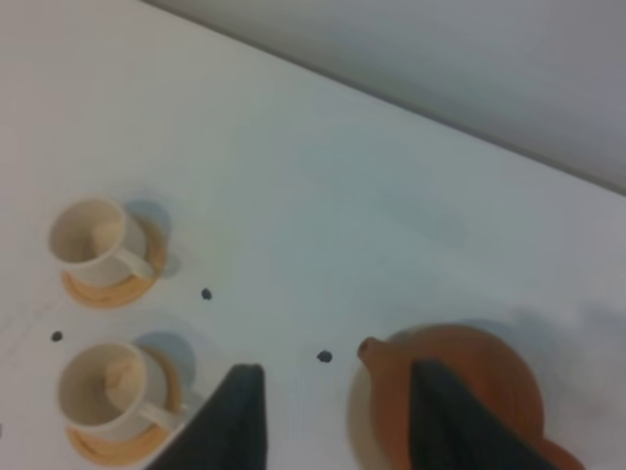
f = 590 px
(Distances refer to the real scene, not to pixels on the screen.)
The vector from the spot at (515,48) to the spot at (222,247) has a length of 239mm.
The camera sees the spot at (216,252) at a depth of 420mm.
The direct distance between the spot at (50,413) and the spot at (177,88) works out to 265mm.
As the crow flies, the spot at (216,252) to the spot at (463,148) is 192mm.
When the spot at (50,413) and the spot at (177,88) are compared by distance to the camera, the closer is the spot at (50,413).
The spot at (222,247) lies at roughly 422mm from the camera.
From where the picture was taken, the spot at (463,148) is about 432mm away.
